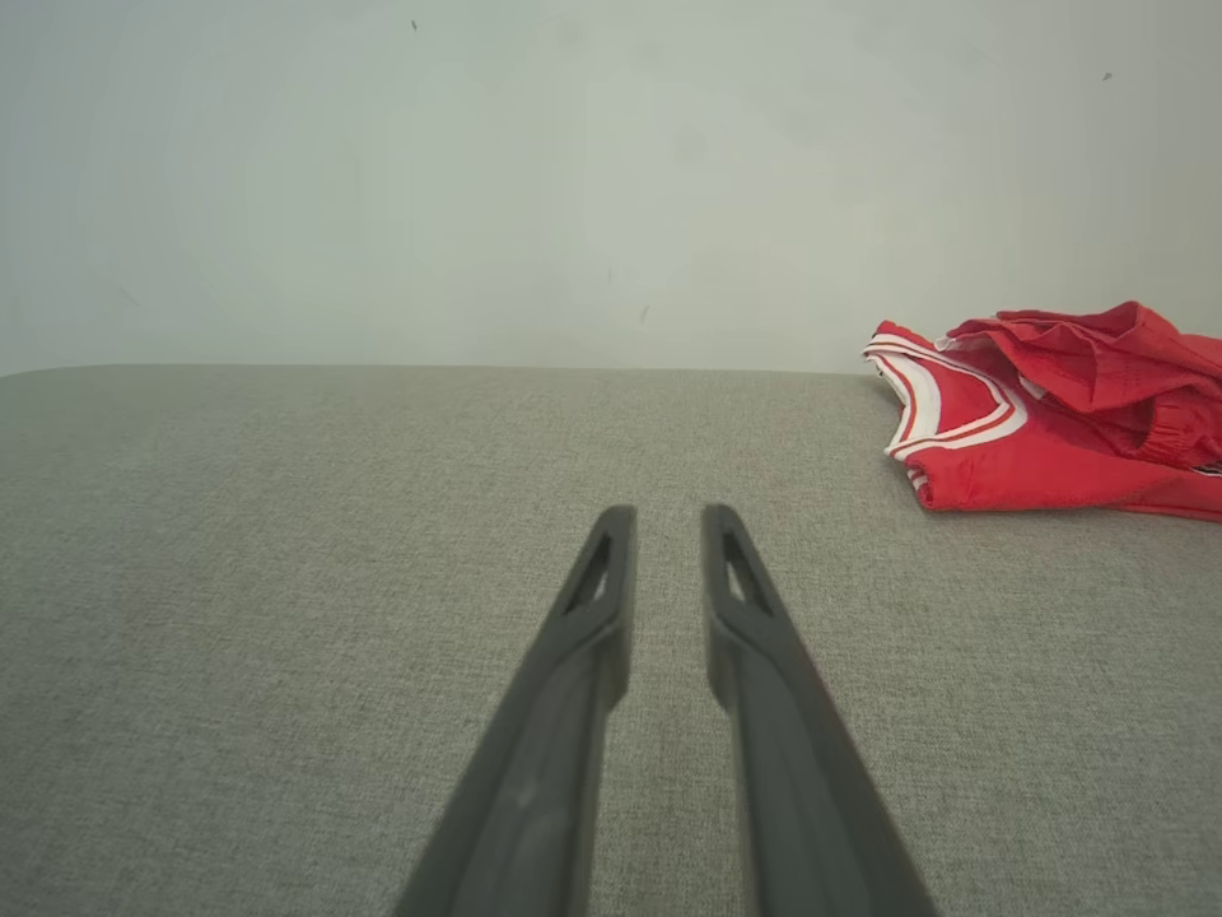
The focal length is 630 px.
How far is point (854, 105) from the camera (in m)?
0.475
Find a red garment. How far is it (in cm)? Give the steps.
Location: (1190, 399)
Edge pixels: (1149, 460), (1193, 335)
Size in the image = sqrt((1193 - 1149)^2 + (460 - 335)^2) = 133 px
Physical size: about 5.8 cm
Depth = focal length * physical size / size in the image = 630 * 5.8 / 133 = 27.5 cm
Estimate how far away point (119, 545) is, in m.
0.261
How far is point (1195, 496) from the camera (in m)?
0.269
